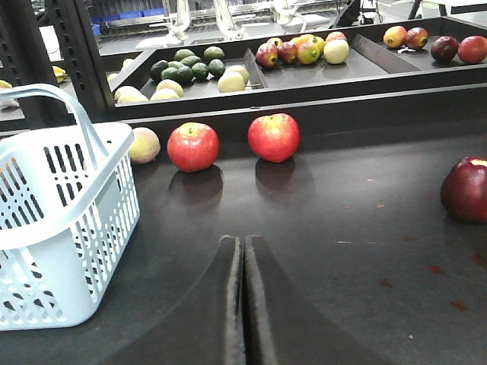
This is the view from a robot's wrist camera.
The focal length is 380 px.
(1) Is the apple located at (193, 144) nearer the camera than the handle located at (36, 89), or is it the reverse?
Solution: handle
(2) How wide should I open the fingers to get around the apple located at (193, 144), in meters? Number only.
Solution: 0.096
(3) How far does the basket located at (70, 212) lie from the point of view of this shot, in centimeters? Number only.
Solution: 35.7
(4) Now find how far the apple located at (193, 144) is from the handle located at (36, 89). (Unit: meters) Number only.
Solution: 0.320
